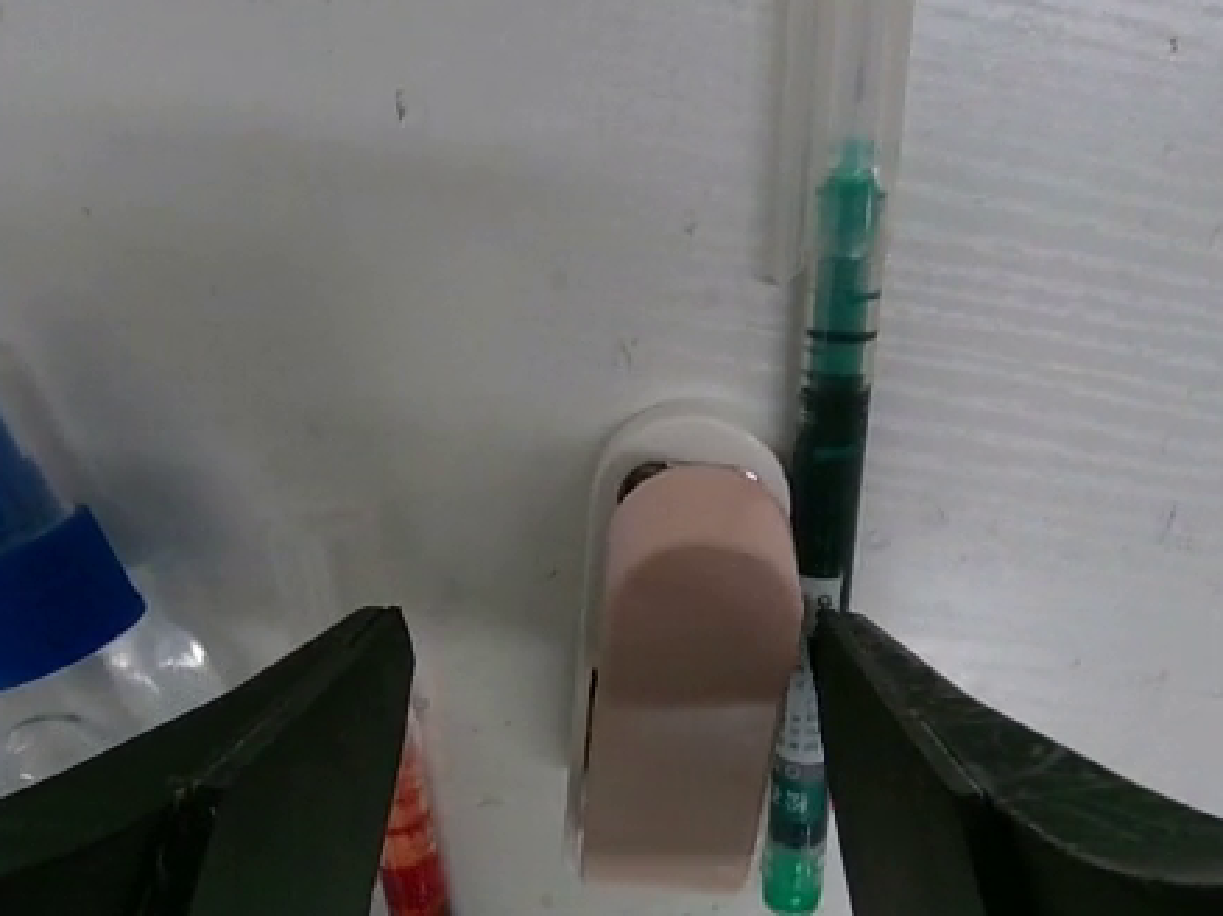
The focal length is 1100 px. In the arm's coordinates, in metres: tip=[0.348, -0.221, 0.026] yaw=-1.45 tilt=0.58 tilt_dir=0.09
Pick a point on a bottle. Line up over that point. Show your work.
Bottle: at (71, 663)
Going straight down, the gripper lands at: (610, 631)
Gap right in the picture ≈ -0.068 m
Gap up in the picture ≈ 0.001 m
Picture right, in the arm's axes = (cos(yaw), sin(yaw)) = (cos(-1.45), sin(-1.45)) = (0.121, -0.993)
Picture up, in the arm's axes = (-sin(yaw), cos(yaw)) = (0.993, 0.121)
Move = gap right · picture right + gap up · picture up = -0.068 · (0.121, -0.993) + 0.001 · (0.993, 0.121) = (-0.007, 0.068) m
New position = tip + move = (0.348, -0.221) + (-0.007, 0.068) = (0.341, -0.153) m
Distance to move = √((-0.007)² + 0.068²) = 0.068 m
Lined up already (within 0.02 m)? 0.068 ≥ 0.02, so no
